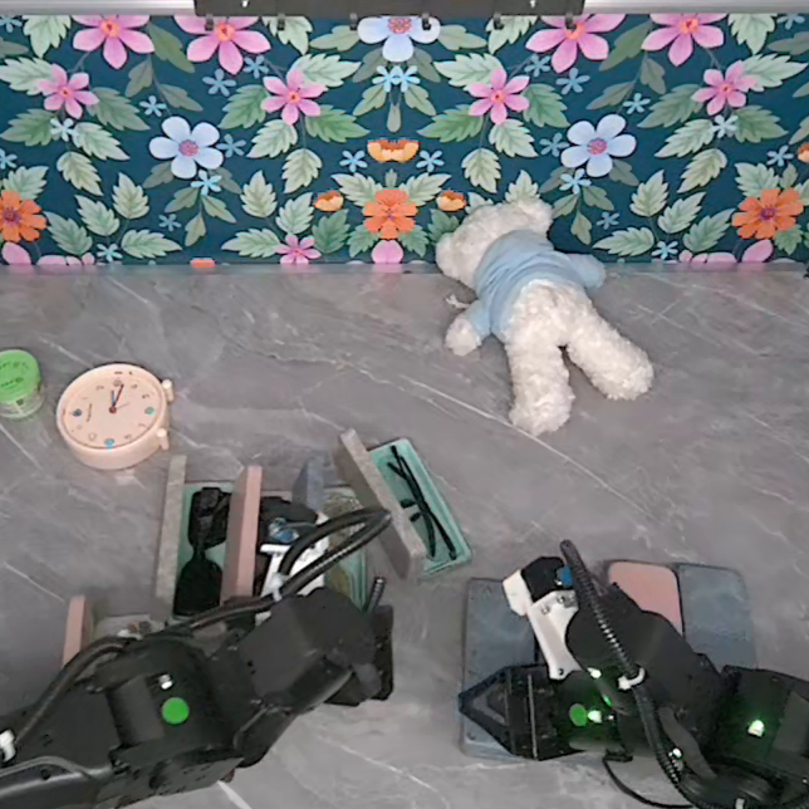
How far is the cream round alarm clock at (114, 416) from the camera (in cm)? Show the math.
Endpoints: (114, 361), (114, 470)
Physical size ≈ 13.1 cm
Size in pixels = 470 - 361 = 109 px
Focal length ≈ 920 px
Depth = focal length * physical size / size in pixels = 920 * 13.1 / 109 = 110.6 cm
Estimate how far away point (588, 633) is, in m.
0.623
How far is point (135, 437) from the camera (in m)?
1.024
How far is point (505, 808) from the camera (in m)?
0.814
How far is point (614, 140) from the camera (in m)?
1.117
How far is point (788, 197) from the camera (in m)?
1.174
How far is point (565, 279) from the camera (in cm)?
109.0
